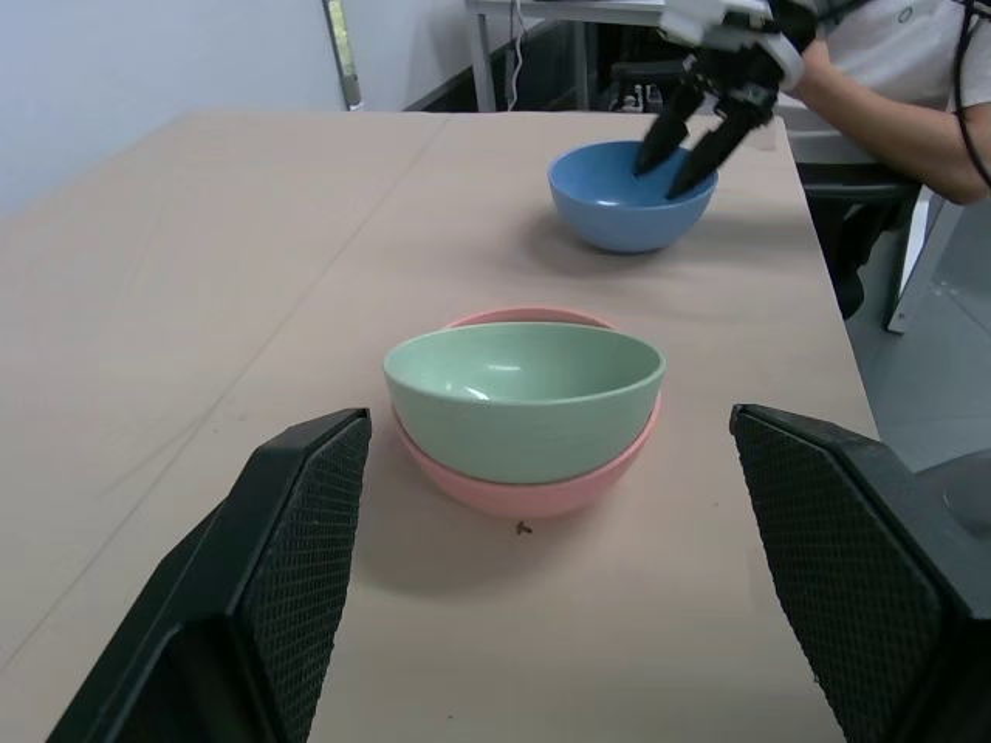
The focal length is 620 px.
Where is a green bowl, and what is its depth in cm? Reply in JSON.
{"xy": [504, 429], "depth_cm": 24.0}
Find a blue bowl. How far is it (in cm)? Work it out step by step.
Position in the image: (641, 223)
Opposite edges: (553, 197), (709, 197)
Apparent size = 709 - 553 = 156 px
Real size ≈ 11.4 cm
Distance from the camera = focal length · real size / apparent size = 620 · 11.4 / 156 = 45.3 cm
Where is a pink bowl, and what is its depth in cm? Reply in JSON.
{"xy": [555, 499], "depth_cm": 26.3}
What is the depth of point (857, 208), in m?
0.979
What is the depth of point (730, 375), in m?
0.378
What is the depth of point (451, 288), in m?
0.470
